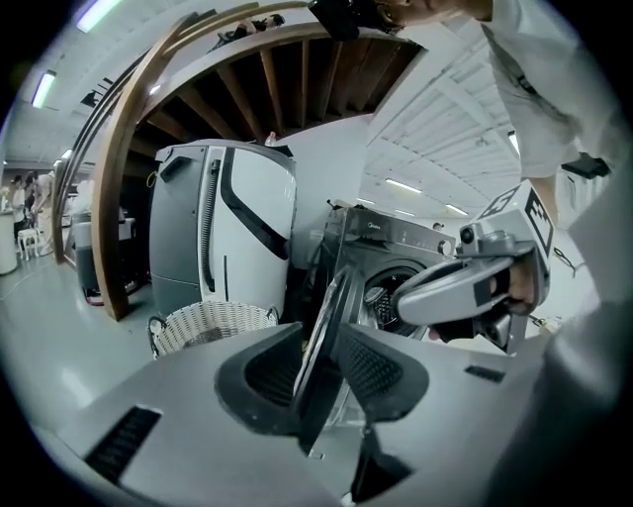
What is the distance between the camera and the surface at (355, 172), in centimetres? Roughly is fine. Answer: 189 centimetres
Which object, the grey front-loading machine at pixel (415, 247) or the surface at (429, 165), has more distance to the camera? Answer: the surface at (429, 165)
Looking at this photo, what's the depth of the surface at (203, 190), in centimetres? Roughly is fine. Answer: 46 centimetres
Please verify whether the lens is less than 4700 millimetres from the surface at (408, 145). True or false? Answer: true
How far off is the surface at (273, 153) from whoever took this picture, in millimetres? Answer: 544 millimetres
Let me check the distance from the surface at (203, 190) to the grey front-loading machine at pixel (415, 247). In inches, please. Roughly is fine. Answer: 34 inches
